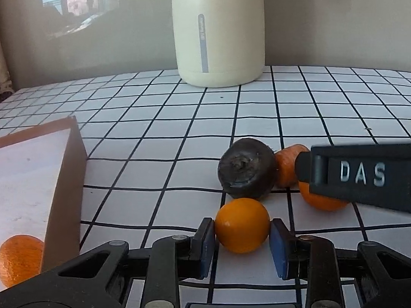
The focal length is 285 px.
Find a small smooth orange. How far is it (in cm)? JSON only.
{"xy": [242, 225], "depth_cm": 13.8}
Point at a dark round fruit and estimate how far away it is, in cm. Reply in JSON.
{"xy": [248, 172], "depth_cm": 18.9}
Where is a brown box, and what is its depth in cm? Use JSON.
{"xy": [66, 176], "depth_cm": 17.0}
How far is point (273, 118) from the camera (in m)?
0.306
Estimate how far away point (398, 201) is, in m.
0.067
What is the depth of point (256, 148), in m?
0.196
